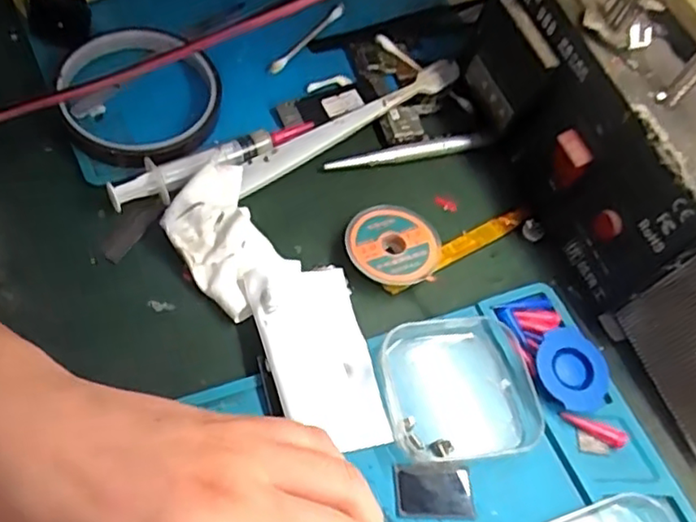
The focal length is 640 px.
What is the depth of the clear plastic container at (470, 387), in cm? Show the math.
Edges: (381, 387), (535, 388)
Actual span: about 6.8 cm
Span in the image = sqrt((535 - 381)^2 + (388 - 387)^2) = 154 px
Distance = focal length * actual span / span in the image = 640 * 6.8 / 154 = 28.3 cm
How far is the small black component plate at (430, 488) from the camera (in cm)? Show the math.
Edges: (395, 490), (471, 490)
Actual span: about 3.1 cm
Span in the image = 471 - 395 = 76 px
Distance = focal length * actual span / span in the image = 640 * 3.1 / 76 = 26.1 cm
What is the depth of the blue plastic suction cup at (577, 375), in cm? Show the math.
Edges: (573, 326), (573, 412)
Actual span: about 3.9 cm
Span in the image = 412 - 326 = 86 px
Distance = focal length * actual span / span in the image = 640 * 3.9 / 86 = 29.0 cm
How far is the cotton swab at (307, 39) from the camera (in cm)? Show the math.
Edges: (269, 73), (344, 5)
Actual span: about 5.9 cm
Span in the image = sqrt((344 - 269)^2 + (73 - 5)^2) = 101 px
Distance = focal length * actual span / span in the image = 640 * 5.9 / 101 = 37.4 cm
